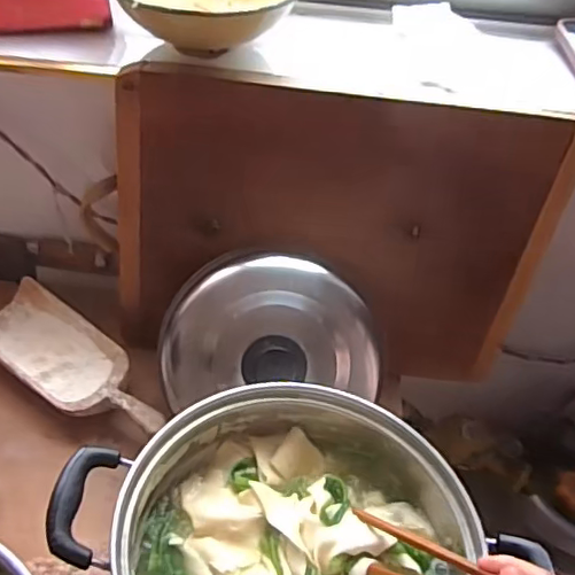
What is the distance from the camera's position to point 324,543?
47.0cm

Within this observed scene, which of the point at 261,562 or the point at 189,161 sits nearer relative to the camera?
the point at 261,562

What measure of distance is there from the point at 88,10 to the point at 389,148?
325 mm

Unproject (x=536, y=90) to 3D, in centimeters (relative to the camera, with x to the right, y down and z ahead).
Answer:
(22.8, -17.8, 68.7)

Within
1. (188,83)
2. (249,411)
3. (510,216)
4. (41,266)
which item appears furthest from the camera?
(41,266)

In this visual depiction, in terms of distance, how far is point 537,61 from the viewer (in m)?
0.712

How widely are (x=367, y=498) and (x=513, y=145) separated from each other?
1.159ft

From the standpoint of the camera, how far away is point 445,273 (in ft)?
2.357

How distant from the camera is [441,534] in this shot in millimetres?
494

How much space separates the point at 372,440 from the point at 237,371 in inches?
6.01

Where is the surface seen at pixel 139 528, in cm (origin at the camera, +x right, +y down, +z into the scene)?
(-11.4, 18.6, 47.4)

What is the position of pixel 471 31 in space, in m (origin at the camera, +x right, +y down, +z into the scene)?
(0.176, -0.246, 0.724)

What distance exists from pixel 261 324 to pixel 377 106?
22.0cm

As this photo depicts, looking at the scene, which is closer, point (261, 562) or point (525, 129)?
point (261, 562)

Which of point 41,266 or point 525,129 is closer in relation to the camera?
point 525,129

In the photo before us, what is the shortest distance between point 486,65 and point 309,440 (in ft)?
1.354

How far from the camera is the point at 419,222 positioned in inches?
27.27

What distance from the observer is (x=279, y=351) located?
2.015ft

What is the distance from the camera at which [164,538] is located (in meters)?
0.472

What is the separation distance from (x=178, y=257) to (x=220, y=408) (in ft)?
0.819

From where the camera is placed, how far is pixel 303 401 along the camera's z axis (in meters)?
0.520

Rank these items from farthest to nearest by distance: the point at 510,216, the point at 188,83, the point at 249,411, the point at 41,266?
the point at 41,266 → the point at 510,216 → the point at 188,83 → the point at 249,411

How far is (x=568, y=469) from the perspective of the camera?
2.888 feet
